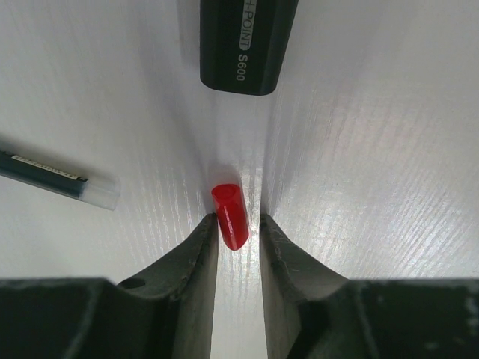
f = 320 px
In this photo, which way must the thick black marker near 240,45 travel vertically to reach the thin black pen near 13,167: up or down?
down
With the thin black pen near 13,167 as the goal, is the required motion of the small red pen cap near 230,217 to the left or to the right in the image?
left
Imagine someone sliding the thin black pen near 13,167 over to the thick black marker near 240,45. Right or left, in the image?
right
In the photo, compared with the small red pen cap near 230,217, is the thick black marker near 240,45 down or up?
up
